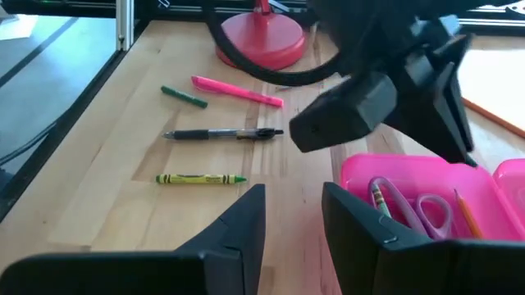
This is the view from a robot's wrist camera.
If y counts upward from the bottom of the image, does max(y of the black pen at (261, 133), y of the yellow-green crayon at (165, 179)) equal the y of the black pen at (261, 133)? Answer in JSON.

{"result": "yes"}

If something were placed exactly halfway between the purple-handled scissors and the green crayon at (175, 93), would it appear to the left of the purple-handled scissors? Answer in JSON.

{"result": "yes"}

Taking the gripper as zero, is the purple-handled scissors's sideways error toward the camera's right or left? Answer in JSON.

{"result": "right"}

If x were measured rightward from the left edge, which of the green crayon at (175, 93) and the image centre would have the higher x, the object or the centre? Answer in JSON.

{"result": "the centre"}

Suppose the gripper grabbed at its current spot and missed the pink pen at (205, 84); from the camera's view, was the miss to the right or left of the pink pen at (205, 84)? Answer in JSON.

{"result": "right"}

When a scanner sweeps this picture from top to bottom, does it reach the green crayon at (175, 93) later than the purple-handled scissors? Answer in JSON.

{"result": "no"}

